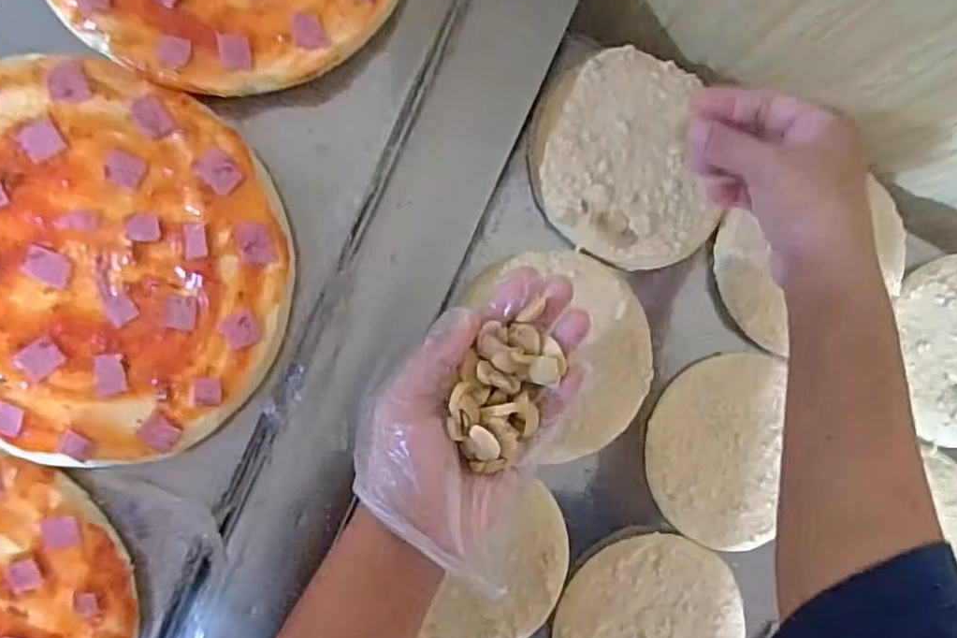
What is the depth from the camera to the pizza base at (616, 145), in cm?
45.4
